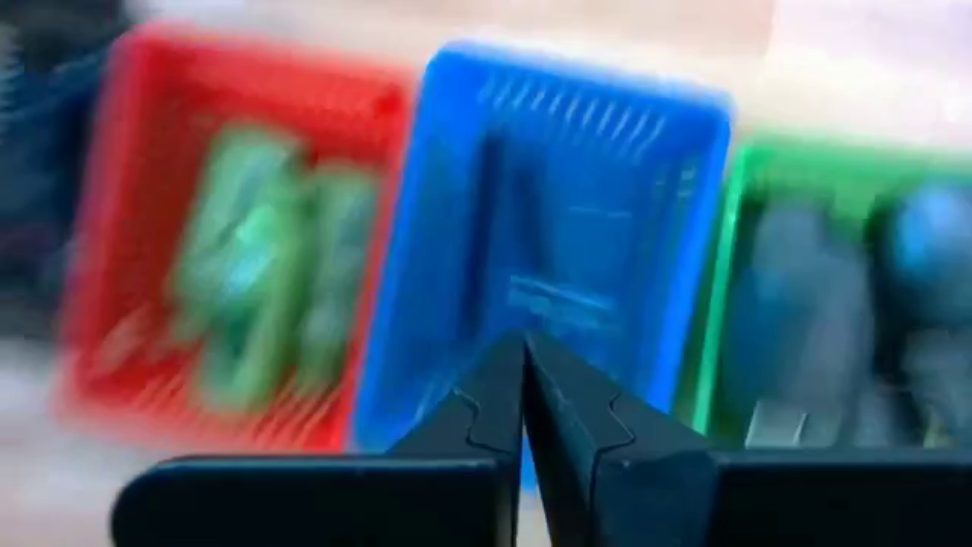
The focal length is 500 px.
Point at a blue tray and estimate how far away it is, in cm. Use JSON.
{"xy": [558, 198], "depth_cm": 24.1}
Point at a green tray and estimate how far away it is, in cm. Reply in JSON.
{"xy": [852, 175], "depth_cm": 19.6}
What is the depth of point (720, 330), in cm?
18.6
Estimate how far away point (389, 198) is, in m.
0.219
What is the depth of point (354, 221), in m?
0.220
